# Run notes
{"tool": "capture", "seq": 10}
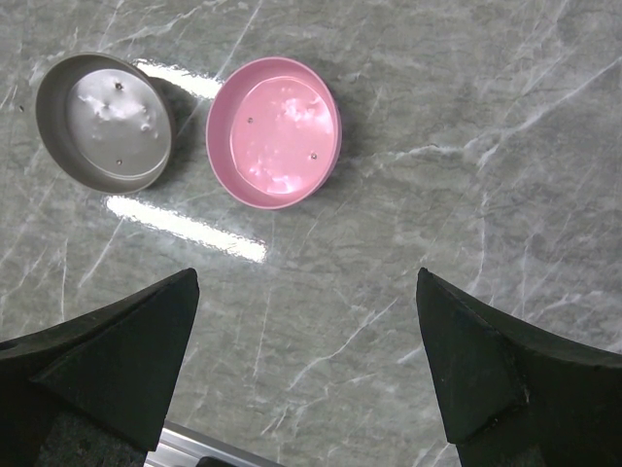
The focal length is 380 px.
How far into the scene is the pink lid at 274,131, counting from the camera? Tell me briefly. The depth is 12.2in.
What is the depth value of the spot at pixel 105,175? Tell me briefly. Roughly 13.4in from the viewpoint.
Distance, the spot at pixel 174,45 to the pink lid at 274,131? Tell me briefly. Roughly 4.6in in a straight line.
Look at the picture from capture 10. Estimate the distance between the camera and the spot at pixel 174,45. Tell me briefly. 12.6in.
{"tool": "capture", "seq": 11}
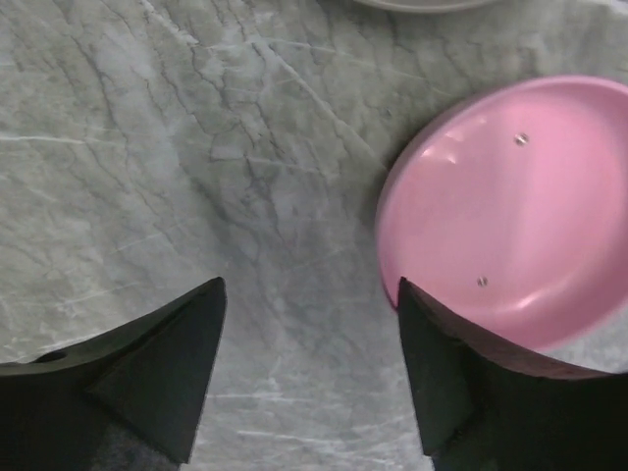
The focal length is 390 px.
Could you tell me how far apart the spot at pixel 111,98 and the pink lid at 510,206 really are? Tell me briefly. Around 6.0in, point to point.
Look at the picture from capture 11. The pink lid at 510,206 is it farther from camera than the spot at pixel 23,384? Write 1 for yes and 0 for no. 1
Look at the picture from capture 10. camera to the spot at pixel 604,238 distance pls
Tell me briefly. Estimated at 11.4in.
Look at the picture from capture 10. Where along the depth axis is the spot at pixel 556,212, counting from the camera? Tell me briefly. Approximately 11.5in.
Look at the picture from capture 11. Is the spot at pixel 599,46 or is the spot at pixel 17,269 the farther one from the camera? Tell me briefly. The spot at pixel 17,269 is the farther one.
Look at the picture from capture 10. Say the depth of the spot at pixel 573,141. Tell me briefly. Around 11.1in.
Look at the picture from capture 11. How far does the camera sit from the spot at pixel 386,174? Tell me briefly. The depth is 5.9in.
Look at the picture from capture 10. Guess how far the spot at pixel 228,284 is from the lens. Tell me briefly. It's 13.6in away.
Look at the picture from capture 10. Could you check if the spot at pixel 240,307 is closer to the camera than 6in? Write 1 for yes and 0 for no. 0
